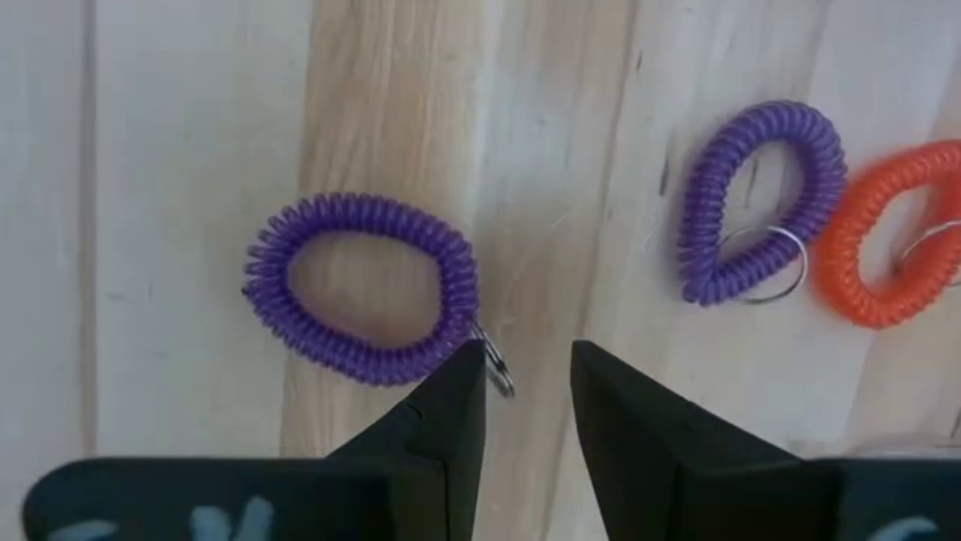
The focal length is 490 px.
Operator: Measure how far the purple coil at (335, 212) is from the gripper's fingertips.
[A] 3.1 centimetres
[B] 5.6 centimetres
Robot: B
